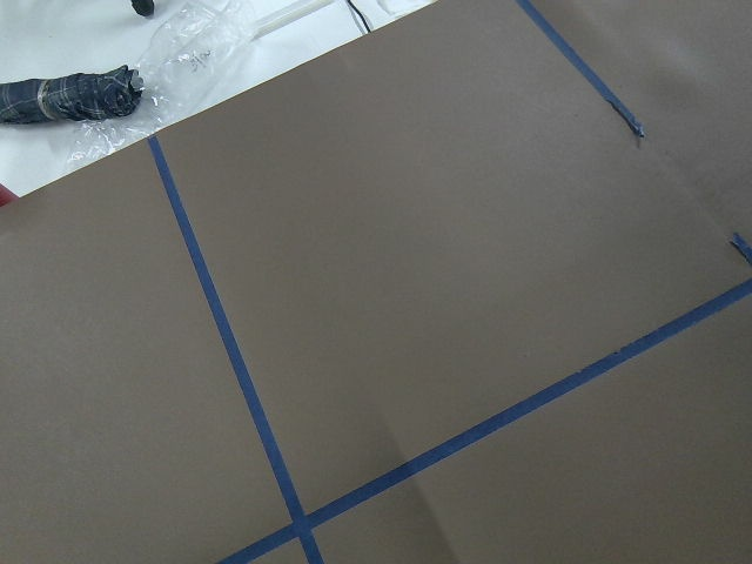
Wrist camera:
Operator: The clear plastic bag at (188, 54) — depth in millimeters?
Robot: 697 mm
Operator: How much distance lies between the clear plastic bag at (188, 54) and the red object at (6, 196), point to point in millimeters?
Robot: 277 mm
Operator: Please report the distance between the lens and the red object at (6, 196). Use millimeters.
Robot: 603 mm
